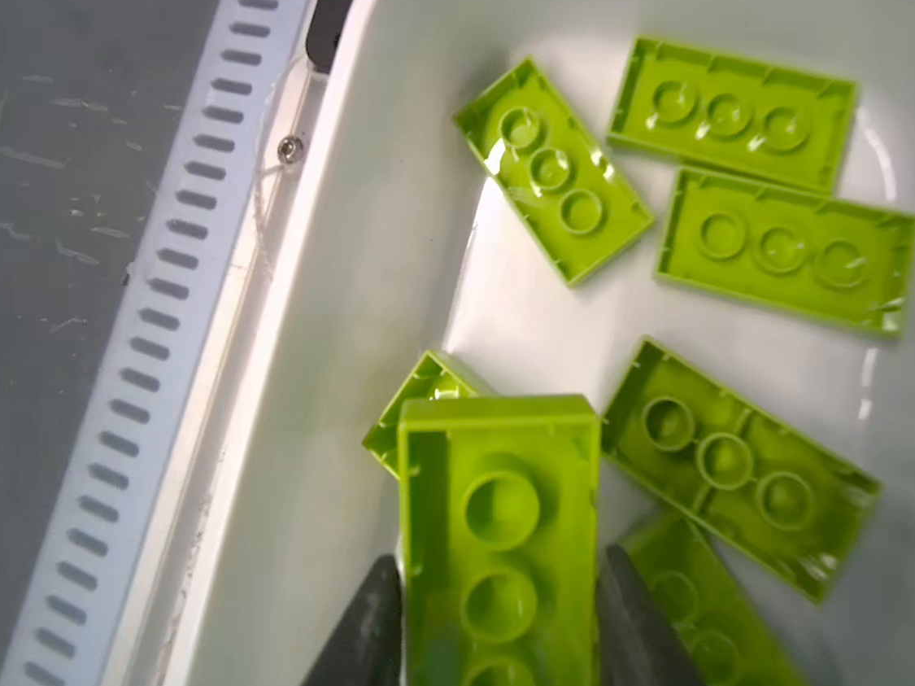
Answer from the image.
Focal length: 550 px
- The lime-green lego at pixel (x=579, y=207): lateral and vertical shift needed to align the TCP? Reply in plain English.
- Correction is 1 in right and 1 in up.
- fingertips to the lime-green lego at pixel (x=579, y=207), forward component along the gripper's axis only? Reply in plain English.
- 4 in.
